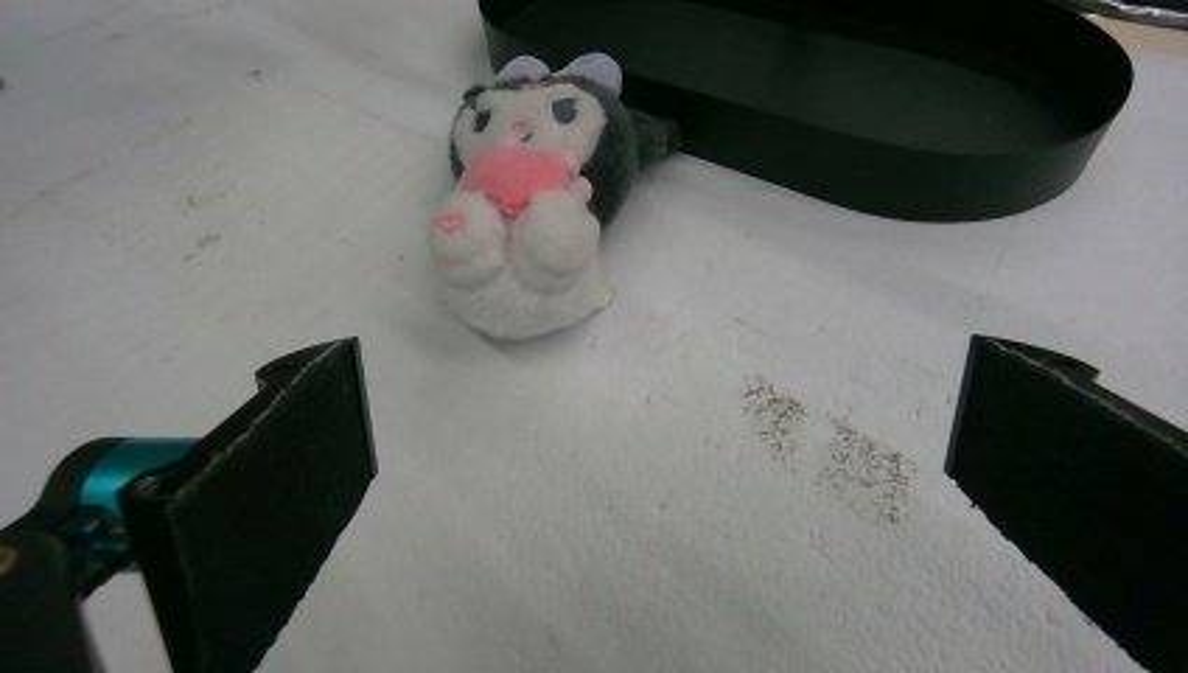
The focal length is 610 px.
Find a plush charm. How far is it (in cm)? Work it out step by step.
Pixel: (550, 147)
Endpoints: (451, 153), (607, 221)
Span in pixels = √((607 - 451)² + (221 - 153)²) = 170 px
True span ≈ 5.7 cm
Depth = focal length × true span / span in pixels = 610 × 5.7 / 170 = 20.5 cm
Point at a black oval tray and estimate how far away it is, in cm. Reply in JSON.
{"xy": [917, 107], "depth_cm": 27.4}
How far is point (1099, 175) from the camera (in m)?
0.237
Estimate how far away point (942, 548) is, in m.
0.148
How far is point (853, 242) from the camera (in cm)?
22.0
